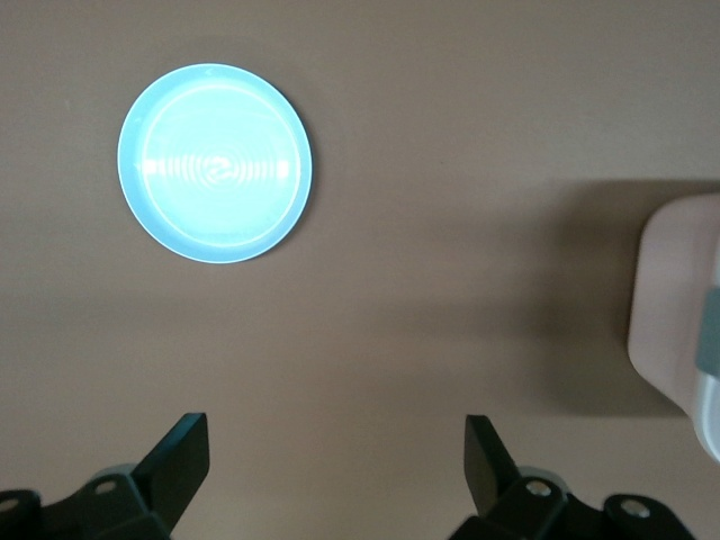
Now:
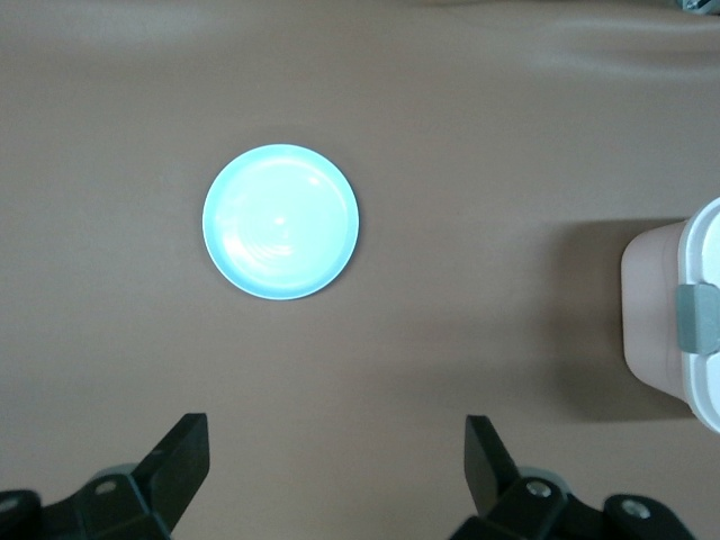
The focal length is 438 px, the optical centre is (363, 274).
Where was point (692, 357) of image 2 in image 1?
[711, 381]
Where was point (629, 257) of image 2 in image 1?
[654, 229]
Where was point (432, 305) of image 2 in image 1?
[401, 275]
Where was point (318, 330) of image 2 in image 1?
[264, 298]
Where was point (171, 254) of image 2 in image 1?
[86, 201]
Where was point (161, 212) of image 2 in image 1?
[70, 146]
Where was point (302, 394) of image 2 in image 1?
[244, 369]
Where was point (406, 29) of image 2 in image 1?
out of view
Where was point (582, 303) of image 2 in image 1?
[586, 281]
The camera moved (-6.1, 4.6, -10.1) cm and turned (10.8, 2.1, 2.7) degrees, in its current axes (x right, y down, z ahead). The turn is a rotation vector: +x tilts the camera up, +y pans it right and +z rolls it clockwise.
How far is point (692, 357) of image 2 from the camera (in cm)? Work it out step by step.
Match in image 1: (711, 381)
Lens distortion: small
Corrected for the turn = (711, 381) rotated by (-10.8, -2.1, -2.7) degrees = (713, 452)
Parallax in y = 452 - 357 = 95 px
Pixels from centre = 452 - 274 = 178 px
Depth = (focal length * move down - pixels from centre * move ahead) / parallax = (438 * 4.6 - 178 * (-10.1)) / 95 = (2014.8 - (-1797.8)) / 95 = 3812.6 / 95 = 40.1 cm
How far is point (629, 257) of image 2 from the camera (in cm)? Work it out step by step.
Match in image 1: (654, 229)
Lens distortion: small
Corrected for the turn = (654, 229) rotated by (-10.8, -2.1, -2.7) degrees = (630, 299)
Parallax in y = 299 - 257 = 42 px
Pixels from centre = 299 - 274 = 25 px
Depth = (focal length * move down - pixels from centre * move ahead) / parallax = (438 * 4.6 - 25 * (-10.1)) / 42 = (2014.8 - (-252.5)) / 42 = 2267.3 / 42 = 54.0 cm
